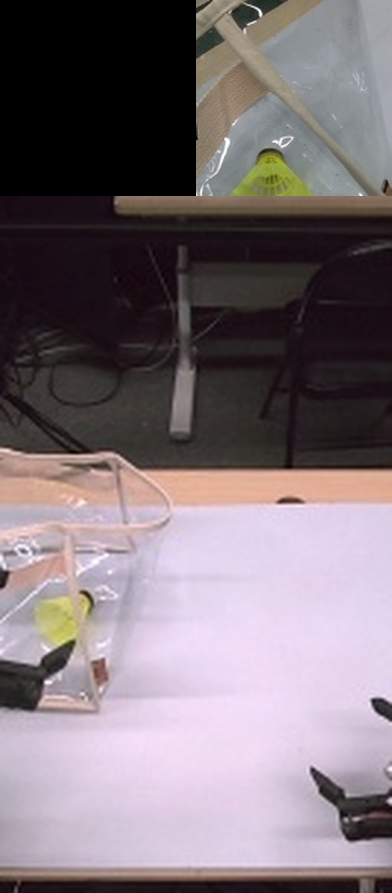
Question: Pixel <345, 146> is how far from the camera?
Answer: 31 cm

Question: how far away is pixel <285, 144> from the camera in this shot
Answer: 32 cm

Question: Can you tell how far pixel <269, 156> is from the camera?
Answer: 28 cm

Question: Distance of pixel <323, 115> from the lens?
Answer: 34 cm

